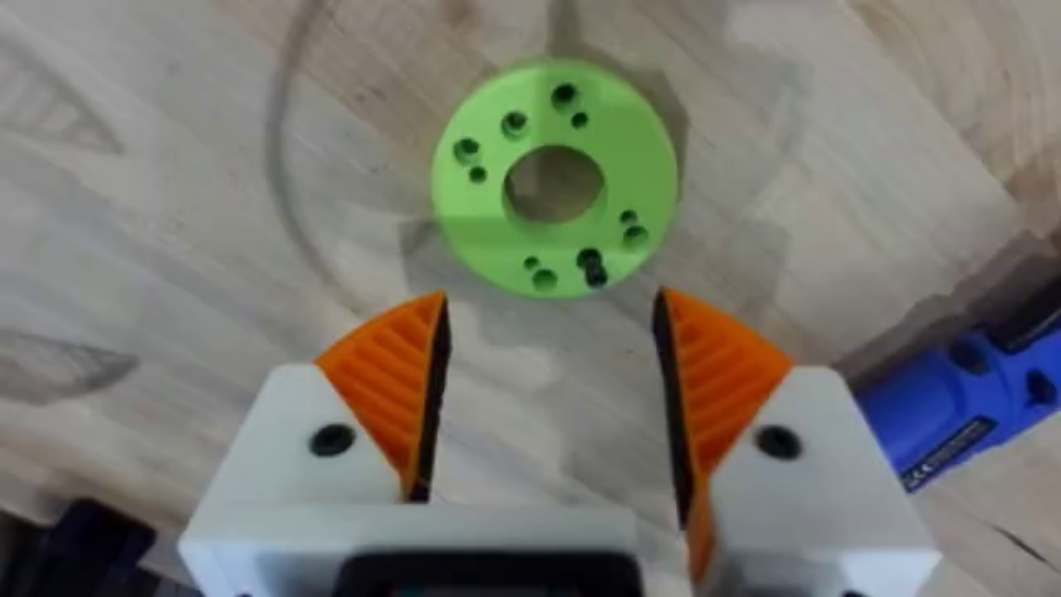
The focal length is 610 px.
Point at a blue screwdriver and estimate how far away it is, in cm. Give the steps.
Location: (972, 407)
Edge pixels: (952, 345), (1005, 441)
Size in pixels = √((1005 − 952)² + (441 − 345)²) = 110 px
True size ≈ 4.3 cm
Distance = focal length × true size / size in pixels = 610 × 4.3 / 110 = 23.8 cm
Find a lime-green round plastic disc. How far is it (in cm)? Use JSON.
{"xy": [556, 176], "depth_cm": 23.3}
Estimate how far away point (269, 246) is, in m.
0.250
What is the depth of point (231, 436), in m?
0.304
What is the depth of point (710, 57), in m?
0.213
